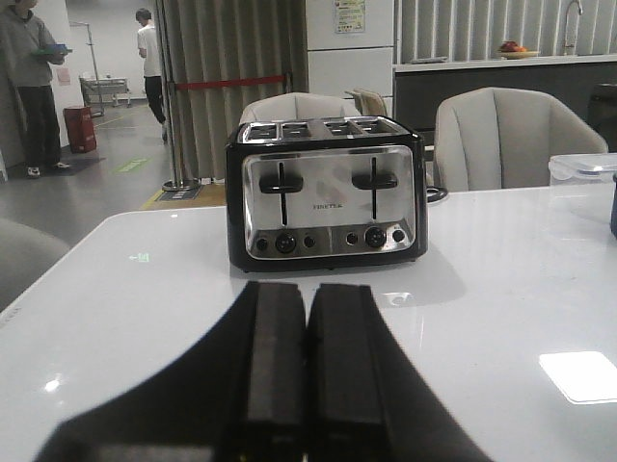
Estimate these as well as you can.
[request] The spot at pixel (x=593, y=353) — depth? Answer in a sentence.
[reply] The distance from the camera to the spot at pixel (x=593, y=353) is 435 millimeters.
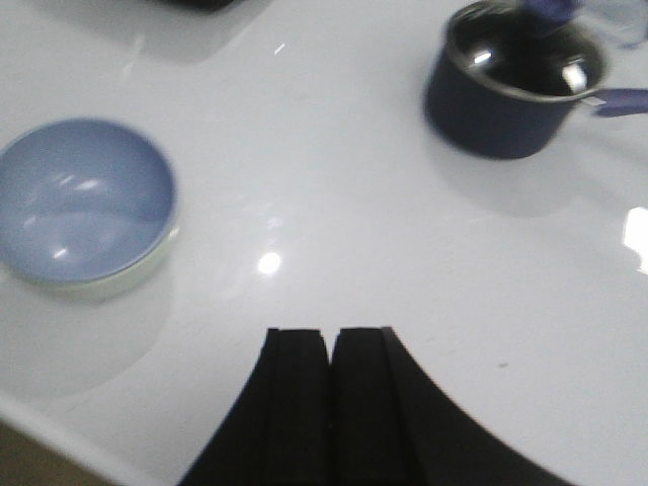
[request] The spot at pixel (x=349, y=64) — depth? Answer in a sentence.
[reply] The distance from the camera to the spot at pixel (x=349, y=64) is 630 millimeters.
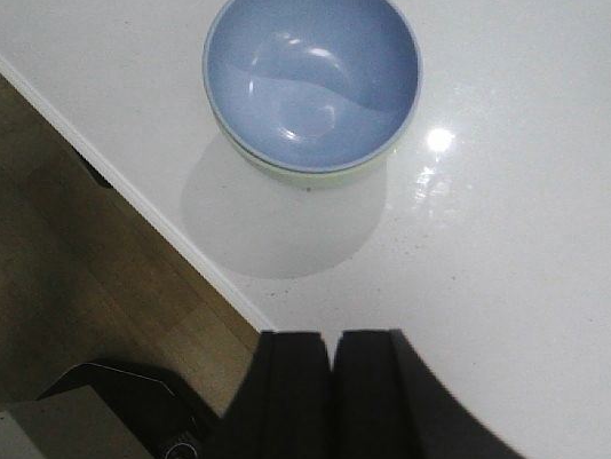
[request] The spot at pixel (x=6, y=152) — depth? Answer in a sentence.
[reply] The distance from the camera to the spot at pixel (x=6, y=152) is 1241 millimeters.
